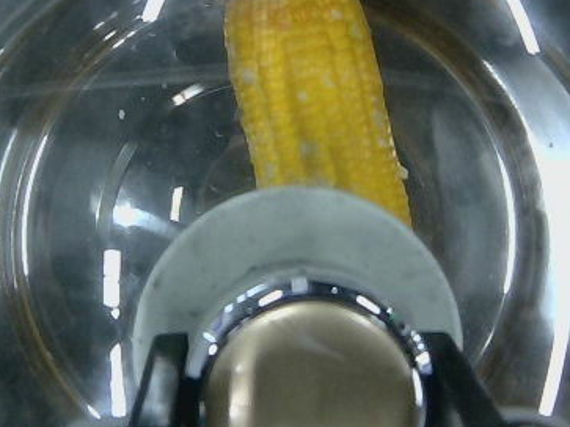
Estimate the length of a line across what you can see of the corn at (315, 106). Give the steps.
Actual size ~ 4.7 cm
Edges: (242, 123), (382, 92)
Apparent size = sqrt((382 - 242)**2 + (123 - 92)**2) = 143 px
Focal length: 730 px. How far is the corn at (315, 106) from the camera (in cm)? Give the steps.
Depth = focal length * actual size / apparent size = 730 * 4.7 / 143 = 24.0 cm
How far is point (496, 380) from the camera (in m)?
0.252
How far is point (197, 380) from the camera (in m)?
0.130
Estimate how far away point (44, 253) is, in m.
0.253
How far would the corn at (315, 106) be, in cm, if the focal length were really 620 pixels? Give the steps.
Depth = focal length * actual size / apparent size = 620 * 4.7 / 143 = 20.4 cm
